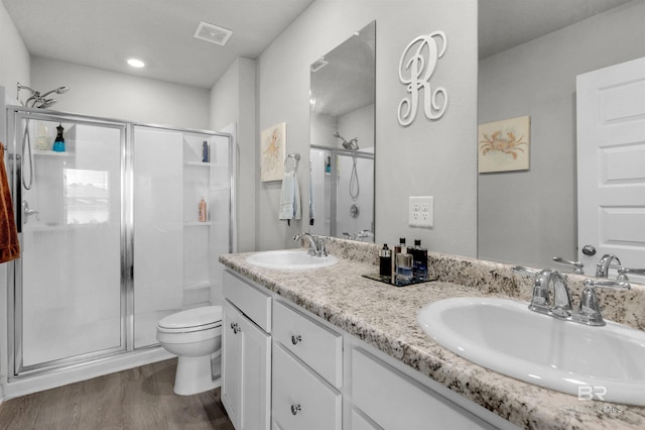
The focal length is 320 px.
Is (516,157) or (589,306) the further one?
(516,157)

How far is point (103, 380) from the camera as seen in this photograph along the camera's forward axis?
226 centimetres

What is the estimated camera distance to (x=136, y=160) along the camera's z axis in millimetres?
2561

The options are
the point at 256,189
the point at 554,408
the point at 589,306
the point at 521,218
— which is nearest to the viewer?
the point at 554,408

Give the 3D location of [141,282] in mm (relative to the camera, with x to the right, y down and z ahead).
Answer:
(-1441, 534, 2572)

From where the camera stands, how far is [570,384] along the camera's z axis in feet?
1.52

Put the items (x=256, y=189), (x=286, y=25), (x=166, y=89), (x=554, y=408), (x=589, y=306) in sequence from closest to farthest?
(x=554, y=408)
(x=589, y=306)
(x=286, y=25)
(x=256, y=189)
(x=166, y=89)

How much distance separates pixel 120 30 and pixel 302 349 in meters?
2.70

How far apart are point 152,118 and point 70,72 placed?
2.42 feet

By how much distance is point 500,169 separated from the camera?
3.54ft

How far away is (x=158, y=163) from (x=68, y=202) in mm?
676

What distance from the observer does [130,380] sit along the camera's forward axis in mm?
2246

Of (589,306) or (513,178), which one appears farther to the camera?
(513,178)

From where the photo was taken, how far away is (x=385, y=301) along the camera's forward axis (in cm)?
93

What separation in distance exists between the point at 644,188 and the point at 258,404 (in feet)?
4.67

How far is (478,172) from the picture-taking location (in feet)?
3.78

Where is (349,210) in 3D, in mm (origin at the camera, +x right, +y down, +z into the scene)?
(147, -25, 1779)

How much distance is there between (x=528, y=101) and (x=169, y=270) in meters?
2.68

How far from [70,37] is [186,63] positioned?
848mm

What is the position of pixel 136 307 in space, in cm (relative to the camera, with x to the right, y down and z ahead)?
(-147, 73, 255)

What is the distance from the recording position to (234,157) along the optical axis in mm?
2883

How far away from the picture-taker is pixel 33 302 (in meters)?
2.21
